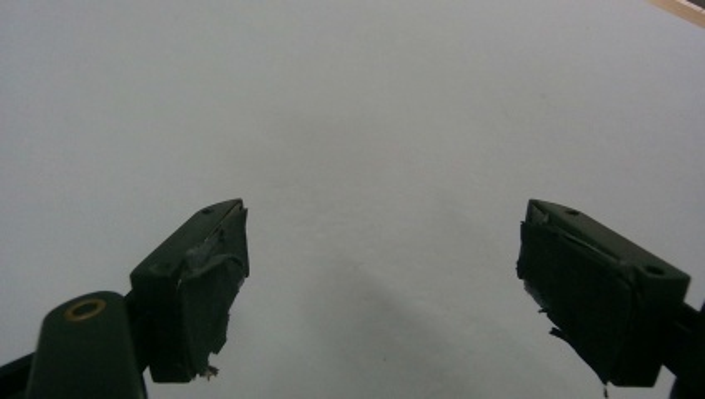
Input: what depth is the surface at <208, 127> at
Answer in inches.
Output: 6.7 inches.
Input: Need depth of the surface at <589, 44> from the camera. Answer in inches.
Output: 10.7 inches.
Input: Between the surface at <562, 379> and the surface at <378, 105>, what's closest to the camera?
Output: The surface at <562, 379>.
